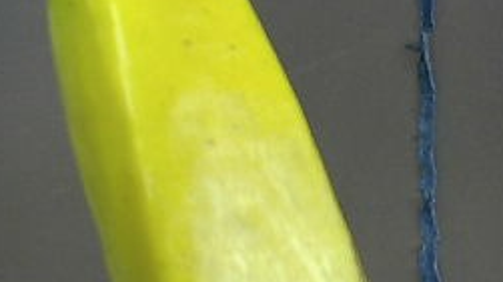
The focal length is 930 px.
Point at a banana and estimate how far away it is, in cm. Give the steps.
Pixel: (237, 277)
Endpoints: (109, 273), (339, 210)
Size in the image = √((339 - 109)² + (273 - 210)²) = 238 px
Actual size ≈ 3.4 cm
Distance from the camera = focal length × actual size / size in the image = 930 × 3.4 / 238 = 13.3 cm
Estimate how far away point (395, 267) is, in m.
0.373
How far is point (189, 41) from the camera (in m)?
0.135
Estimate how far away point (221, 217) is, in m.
0.126
